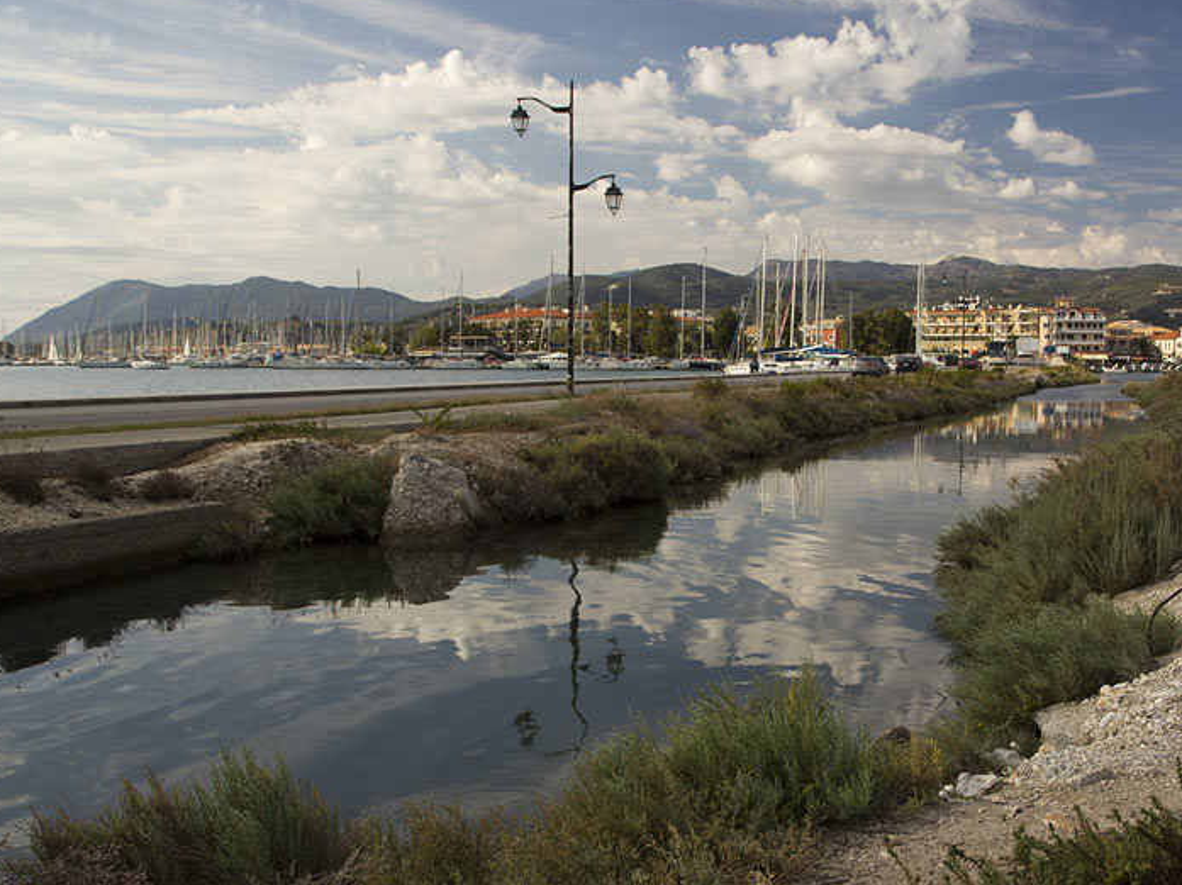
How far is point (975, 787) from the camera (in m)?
5.49
